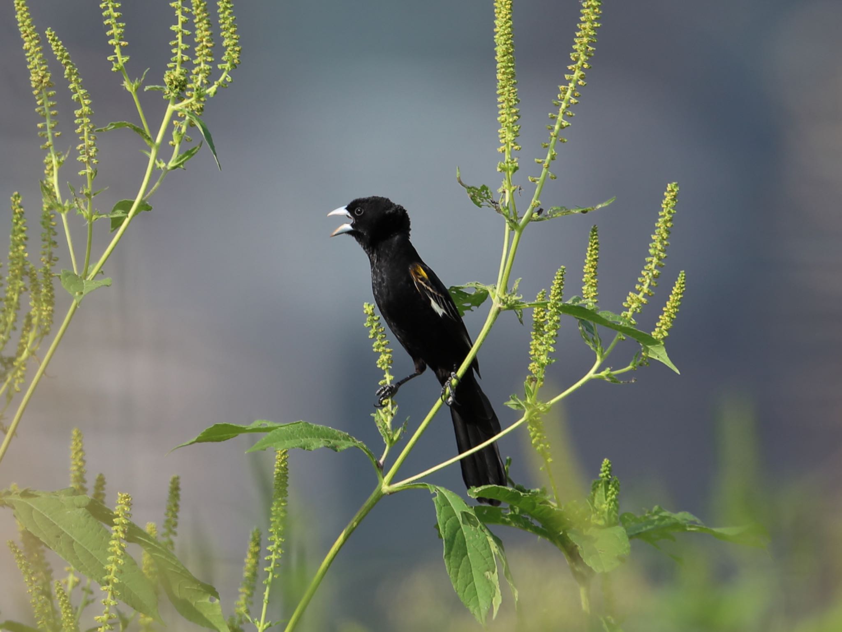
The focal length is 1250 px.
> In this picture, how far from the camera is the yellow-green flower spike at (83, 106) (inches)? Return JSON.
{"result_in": 26.2}
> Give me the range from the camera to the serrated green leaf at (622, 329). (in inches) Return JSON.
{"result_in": 25.6}
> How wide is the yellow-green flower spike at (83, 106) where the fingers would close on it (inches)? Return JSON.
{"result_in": 0.4}
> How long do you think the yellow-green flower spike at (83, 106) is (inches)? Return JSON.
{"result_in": 3.5}
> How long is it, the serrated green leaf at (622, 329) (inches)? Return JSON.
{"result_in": 3.5}
